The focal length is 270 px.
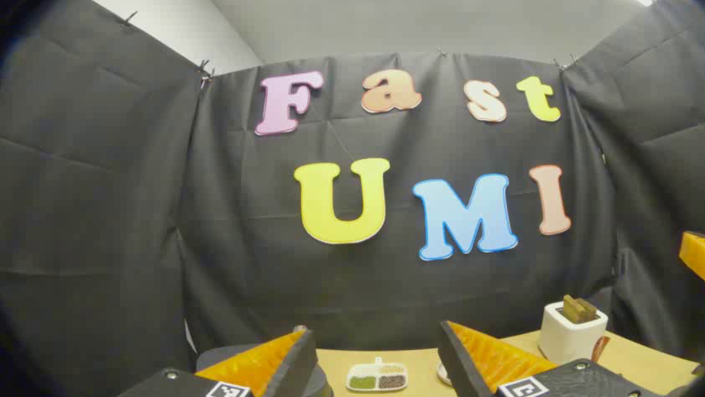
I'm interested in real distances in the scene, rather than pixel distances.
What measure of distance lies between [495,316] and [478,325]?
72 millimetres

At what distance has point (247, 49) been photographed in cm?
267.9

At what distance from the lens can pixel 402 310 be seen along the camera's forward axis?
0.87 meters

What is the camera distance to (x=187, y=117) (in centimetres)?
115.8

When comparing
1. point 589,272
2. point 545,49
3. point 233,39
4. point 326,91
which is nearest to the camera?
point 589,272

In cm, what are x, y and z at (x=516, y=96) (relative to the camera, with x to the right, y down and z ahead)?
(72.4, -51.9, 95.3)

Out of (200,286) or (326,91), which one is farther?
(326,91)

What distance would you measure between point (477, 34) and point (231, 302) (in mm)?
3256

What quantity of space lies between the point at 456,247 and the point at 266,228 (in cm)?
71.2

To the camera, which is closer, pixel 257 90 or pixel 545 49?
pixel 257 90

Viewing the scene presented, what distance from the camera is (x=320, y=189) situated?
39.32 inches

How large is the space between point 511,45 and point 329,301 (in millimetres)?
3111

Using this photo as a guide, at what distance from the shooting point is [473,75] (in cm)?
103.9

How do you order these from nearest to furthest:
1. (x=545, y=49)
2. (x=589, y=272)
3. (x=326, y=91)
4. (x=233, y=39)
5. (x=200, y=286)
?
(x=589, y=272) < (x=200, y=286) < (x=326, y=91) < (x=545, y=49) < (x=233, y=39)

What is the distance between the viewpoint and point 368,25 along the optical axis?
7.791ft

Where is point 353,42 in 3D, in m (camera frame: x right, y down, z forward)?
(-0.026, -2.080, 2.659)

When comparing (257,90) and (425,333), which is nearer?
(425,333)

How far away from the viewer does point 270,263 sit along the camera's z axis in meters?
0.96

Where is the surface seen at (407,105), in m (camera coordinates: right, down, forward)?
(0.228, -0.451, 1.059)

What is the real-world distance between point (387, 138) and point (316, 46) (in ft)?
8.54

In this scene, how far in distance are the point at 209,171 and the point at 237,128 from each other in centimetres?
26.3

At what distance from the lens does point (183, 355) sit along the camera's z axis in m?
0.78

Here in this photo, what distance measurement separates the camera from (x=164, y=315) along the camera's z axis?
0.79 m
